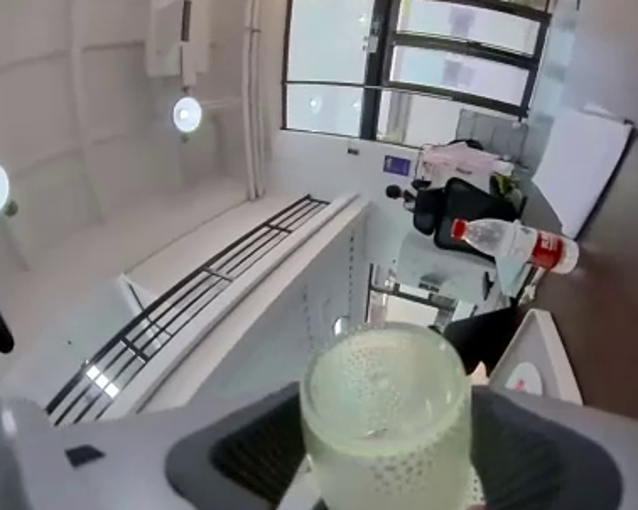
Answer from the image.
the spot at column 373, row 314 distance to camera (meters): 6.11
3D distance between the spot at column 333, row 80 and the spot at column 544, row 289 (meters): 4.79
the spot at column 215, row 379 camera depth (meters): 1.96
